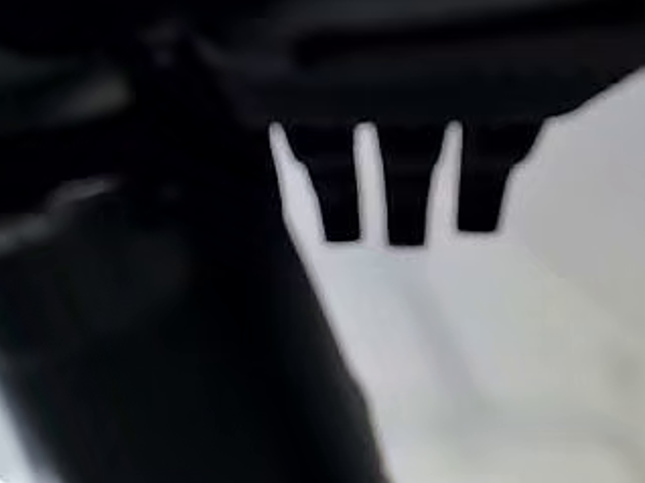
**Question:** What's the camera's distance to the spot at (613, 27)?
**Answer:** about 6.1 centimetres

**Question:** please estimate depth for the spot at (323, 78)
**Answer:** about 6.5 centimetres

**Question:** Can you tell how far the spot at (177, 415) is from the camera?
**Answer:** about 6.2 centimetres

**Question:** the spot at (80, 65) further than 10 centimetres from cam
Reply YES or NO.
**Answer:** NO

